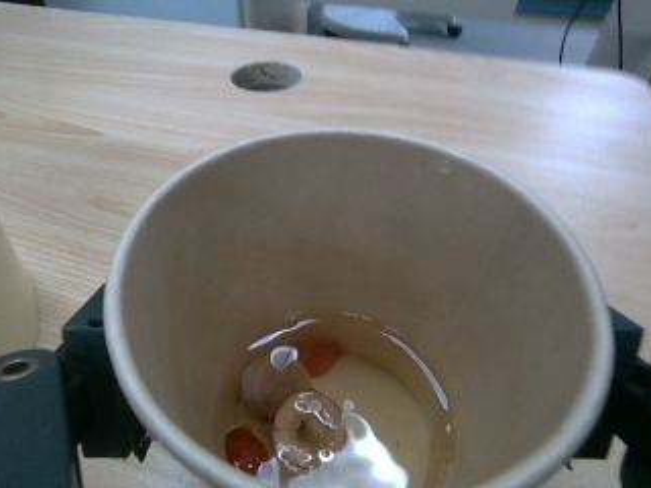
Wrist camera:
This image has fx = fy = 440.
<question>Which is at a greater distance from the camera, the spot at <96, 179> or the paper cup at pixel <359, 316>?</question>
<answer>the spot at <96, 179></answer>
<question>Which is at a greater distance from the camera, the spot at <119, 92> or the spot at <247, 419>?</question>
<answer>the spot at <119, 92></answer>
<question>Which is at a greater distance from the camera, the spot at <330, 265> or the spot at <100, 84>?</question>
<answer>the spot at <100, 84></answer>
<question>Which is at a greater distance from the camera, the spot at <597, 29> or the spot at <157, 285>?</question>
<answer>the spot at <597, 29></answer>
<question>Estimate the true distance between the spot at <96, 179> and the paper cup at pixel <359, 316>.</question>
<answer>0.159 meters</answer>
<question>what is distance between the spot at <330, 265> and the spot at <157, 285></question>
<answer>0.054 meters</answer>
